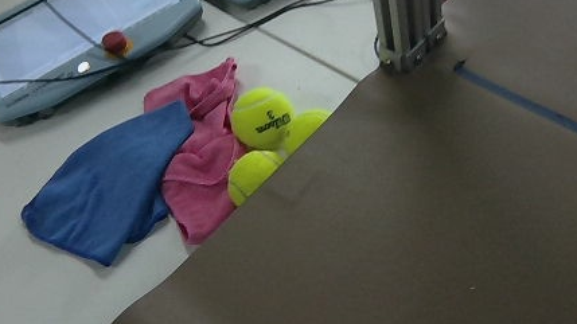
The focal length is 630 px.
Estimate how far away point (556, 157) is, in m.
0.50
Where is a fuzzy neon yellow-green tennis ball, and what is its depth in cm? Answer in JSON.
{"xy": [261, 114], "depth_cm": 66.6}
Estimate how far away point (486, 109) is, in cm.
54.5
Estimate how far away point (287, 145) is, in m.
0.63
